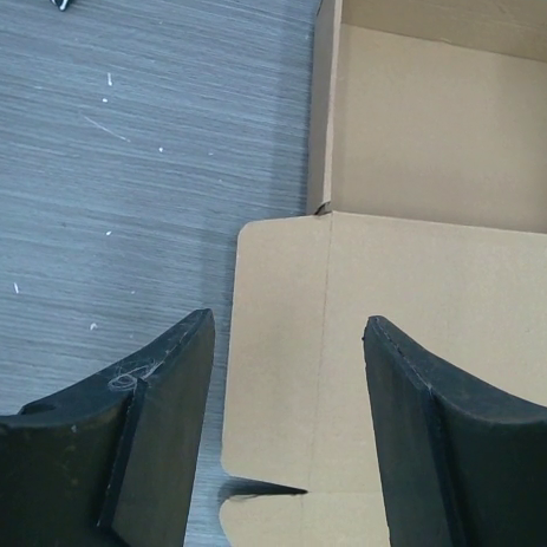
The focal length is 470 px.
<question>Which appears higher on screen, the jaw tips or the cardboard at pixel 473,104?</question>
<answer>The cardboard at pixel 473,104</answer>
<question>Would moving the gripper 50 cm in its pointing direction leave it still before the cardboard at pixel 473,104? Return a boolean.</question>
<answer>False</answer>
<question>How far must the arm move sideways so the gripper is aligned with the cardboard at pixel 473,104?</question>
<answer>Right 159 mm</answer>
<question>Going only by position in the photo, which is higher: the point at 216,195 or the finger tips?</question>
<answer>The point at 216,195</answer>
